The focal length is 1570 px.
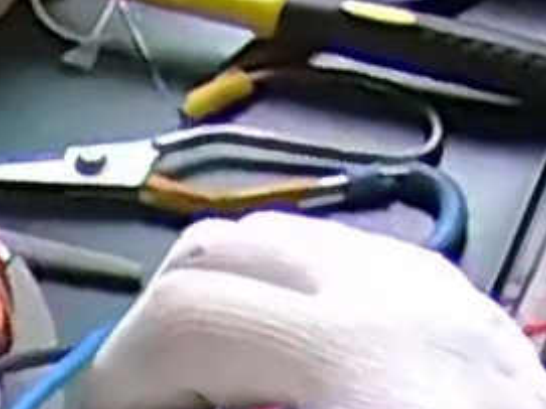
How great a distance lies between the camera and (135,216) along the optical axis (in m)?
0.522

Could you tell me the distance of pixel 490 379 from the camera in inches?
10.51

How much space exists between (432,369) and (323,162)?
0.285m

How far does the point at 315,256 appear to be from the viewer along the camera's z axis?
0.929 feet

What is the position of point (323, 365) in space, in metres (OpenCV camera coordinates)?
(0.008, 0.026, 0.260)

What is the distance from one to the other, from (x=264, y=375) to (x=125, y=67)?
324 millimetres

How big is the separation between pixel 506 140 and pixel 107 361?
1.087ft

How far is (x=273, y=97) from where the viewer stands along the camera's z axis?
0.573m

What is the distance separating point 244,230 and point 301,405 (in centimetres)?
3.8

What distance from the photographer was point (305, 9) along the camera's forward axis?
56.4 centimetres

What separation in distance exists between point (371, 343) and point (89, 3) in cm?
34.8

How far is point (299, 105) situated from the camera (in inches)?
22.64

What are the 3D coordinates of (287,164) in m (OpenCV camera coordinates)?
(0.005, -0.014, 0.546)

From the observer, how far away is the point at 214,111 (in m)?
0.554

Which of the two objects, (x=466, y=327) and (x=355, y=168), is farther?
(x=355, y=168)

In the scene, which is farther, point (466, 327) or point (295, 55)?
point (295, 55)

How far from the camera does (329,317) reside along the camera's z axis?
268 mm

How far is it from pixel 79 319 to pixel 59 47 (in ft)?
0.438

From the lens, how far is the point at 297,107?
22.56 inches

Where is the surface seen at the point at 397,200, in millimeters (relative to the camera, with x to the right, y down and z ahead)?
(42, -1, 534)
